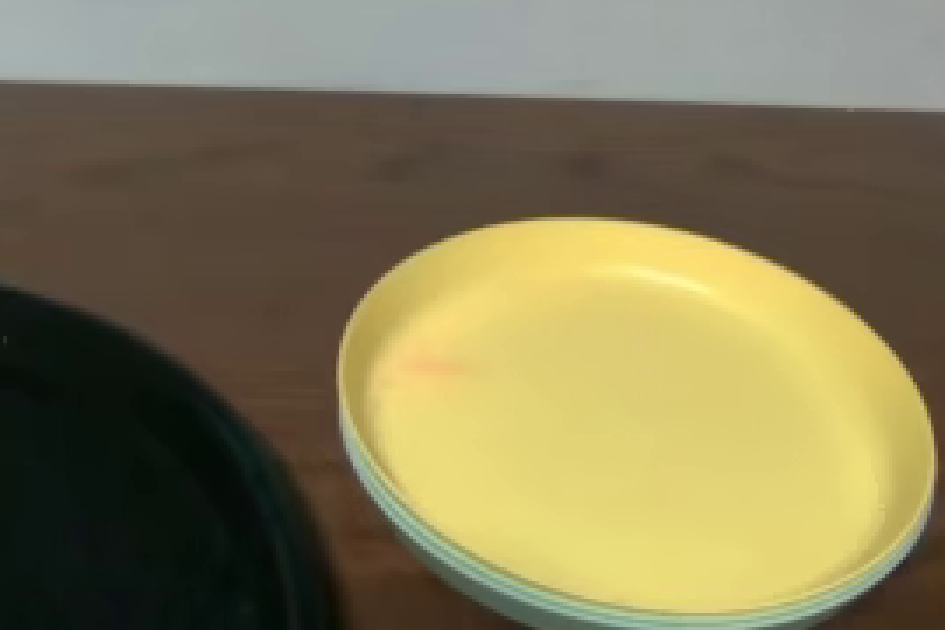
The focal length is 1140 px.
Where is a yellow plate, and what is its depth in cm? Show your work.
Position in the image: (642, 418)
Endpoints: (341, 383), (932, 449)
Apparent span = √((932 − 341)² + (449 − 383)²) = 595 px
True span ≈ 18.4 cm
Depth = focal length × true span ÷ apparent span = 1140 × 18.4 ÷ 595 = 35.3 cm
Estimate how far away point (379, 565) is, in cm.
32.3
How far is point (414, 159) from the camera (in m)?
0.550
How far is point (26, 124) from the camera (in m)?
0.562
